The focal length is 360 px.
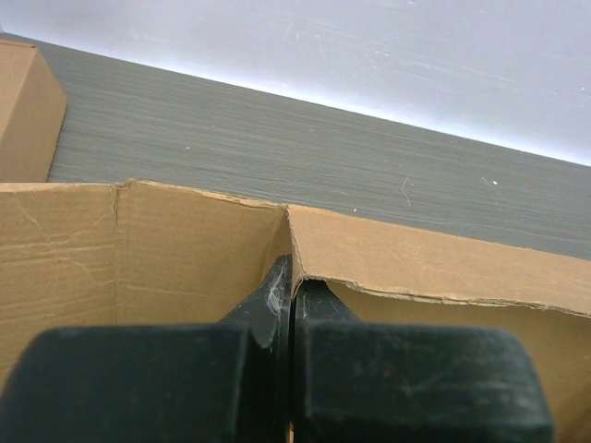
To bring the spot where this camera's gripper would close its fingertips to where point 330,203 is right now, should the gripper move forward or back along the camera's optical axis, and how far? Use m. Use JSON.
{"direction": "forward", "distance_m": 0.261}

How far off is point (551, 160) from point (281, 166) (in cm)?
52.0

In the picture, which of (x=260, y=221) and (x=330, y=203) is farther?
(x=330, y=203)

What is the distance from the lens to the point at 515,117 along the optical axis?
0.606 metres

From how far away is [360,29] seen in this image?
492 mm

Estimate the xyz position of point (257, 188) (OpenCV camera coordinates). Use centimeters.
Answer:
(-4.2, -3.7, 39.5)

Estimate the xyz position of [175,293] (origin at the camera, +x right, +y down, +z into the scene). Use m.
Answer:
(-0.056, 0.032, 0.167)

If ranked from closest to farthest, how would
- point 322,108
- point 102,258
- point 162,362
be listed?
point 162,362
point 102,258
point 322,108

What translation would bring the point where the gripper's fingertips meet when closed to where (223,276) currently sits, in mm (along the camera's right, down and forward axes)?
(-32, 8, 18)

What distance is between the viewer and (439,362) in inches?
1.28

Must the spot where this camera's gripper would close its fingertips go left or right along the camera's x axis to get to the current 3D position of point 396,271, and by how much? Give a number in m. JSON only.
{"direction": "right", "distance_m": 0.035}

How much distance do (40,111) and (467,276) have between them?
1.269ft

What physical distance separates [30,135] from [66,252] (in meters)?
0.231

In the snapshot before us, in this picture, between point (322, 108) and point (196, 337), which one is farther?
point (322, 108)

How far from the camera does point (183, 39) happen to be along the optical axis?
1.621ft

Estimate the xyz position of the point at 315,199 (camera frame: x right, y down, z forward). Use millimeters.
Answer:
(22, -26, 407)

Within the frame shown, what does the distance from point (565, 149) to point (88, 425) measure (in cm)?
82.0

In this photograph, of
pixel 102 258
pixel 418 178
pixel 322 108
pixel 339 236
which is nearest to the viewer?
pixel 339 236

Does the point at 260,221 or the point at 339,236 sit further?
the point at 260,221

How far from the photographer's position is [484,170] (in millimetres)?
550

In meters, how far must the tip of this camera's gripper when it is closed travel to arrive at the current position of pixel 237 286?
0.036

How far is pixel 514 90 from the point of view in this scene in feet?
1.865

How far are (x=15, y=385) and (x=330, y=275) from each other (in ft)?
0.265

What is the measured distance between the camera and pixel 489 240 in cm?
44.5

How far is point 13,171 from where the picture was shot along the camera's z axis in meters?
0.276

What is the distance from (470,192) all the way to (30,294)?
504mm

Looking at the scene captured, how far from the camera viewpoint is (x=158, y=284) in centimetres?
16.4
